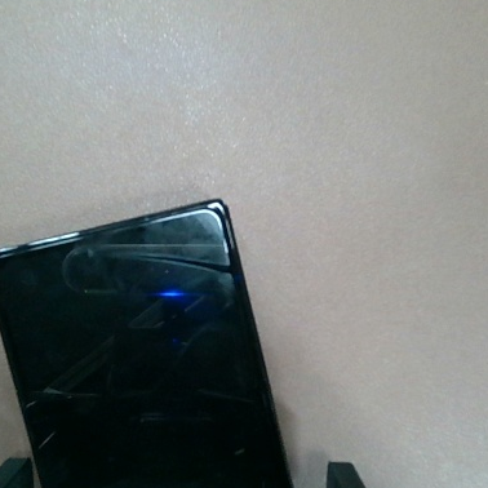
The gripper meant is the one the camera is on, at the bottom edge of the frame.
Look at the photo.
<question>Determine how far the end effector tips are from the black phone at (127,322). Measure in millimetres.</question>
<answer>58</answer>
